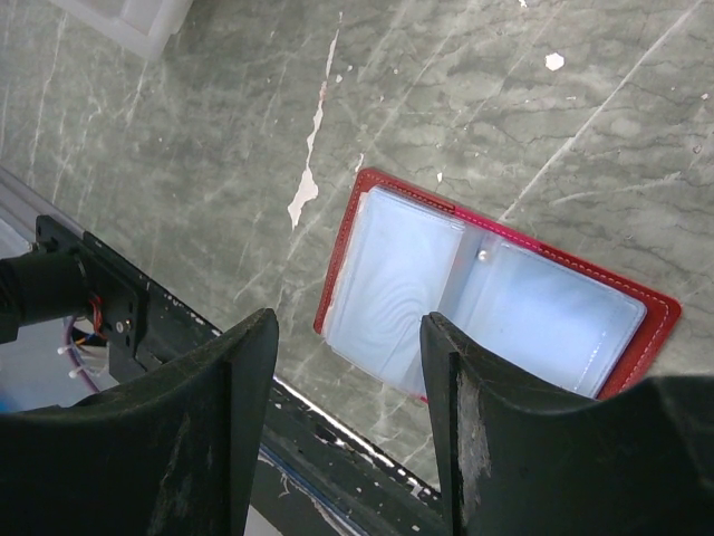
straight-line distance point (480,478) to point (164,405) (cm)	5.5
greater camera distance (point (164,405), point (452,427))	point (452,427)
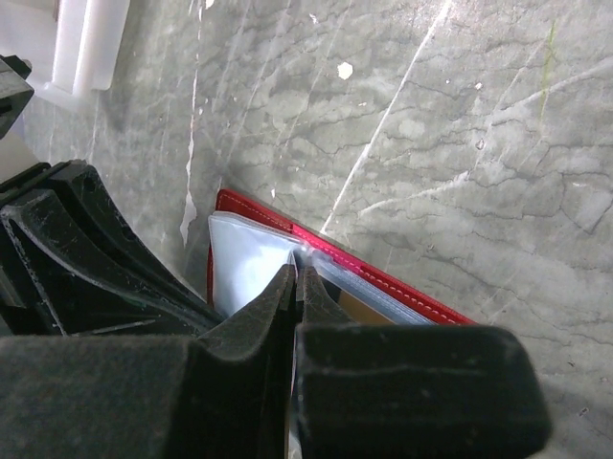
straight-line distance point (64,429) to point (248,338) (cm)	4.9
greater camera distance (point (248,338), point (308,210))	point (308,210)
